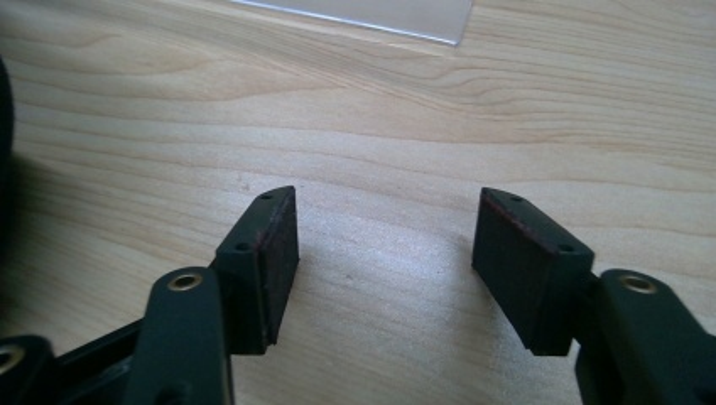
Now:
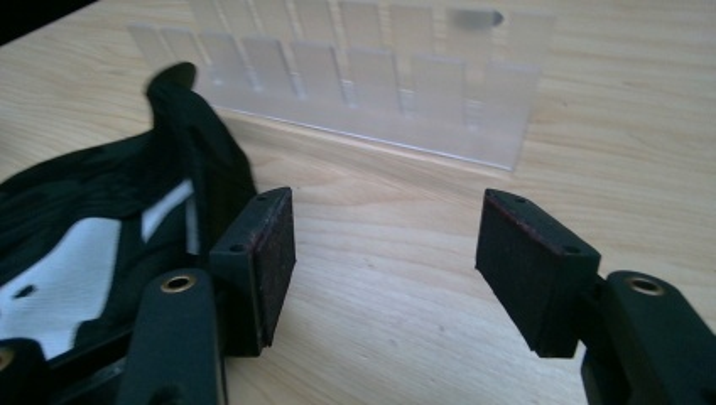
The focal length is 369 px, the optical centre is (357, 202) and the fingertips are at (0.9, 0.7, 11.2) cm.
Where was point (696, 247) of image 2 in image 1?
[694, 141]
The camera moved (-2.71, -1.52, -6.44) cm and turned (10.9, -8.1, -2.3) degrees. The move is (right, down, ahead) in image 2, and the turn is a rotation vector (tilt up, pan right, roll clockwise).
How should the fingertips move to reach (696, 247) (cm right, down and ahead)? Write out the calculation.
In image 1: (694, 141)
Lens distortion: small
Without the rotation = (694, 141) rotated by (-10.9, 8.1, 2.3) degrees = (801, 224)
Disparity in x = 801 - 696 = 105 px
Pixels from centre = 801 - 357 = 444 px
Depth = (focal length · move right - pixels from centre · move ahead) / disparity = (369 · (-2.71) - 444 · (-6.44)) / 105 = (-999.99 - (-2859.36)) / 105 = 1859.37 / 105 = 17.7 cm
Right of the camera ≈ 16.5 cm
Down from the camera ≈ 2.2 cm
Offset = (right, down, depth) - fingertips = (16.5, 2.2, 17.7) - (0.9, 0.7, 11.2) = (15.6, 1.5, 6.5) cm
Between the fingers? no
